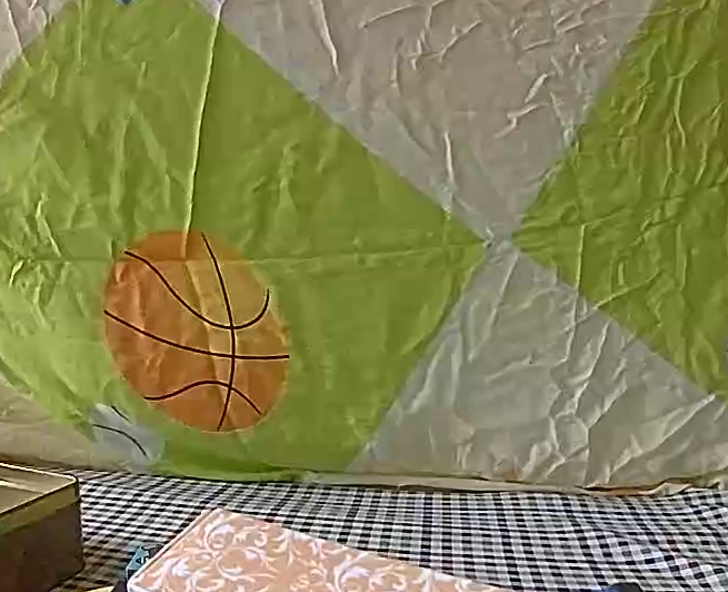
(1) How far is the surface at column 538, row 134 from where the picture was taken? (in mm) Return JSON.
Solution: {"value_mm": 551}
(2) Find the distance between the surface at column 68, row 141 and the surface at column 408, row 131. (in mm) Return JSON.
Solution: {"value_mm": 283}
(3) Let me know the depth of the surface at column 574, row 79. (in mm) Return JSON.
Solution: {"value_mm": 554}
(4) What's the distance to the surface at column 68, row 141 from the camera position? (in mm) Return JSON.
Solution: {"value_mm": 533}
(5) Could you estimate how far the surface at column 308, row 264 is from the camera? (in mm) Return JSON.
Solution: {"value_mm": 540}
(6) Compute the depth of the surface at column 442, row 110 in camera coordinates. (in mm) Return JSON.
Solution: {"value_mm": 548}
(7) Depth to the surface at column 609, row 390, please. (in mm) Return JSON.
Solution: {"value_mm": 546}
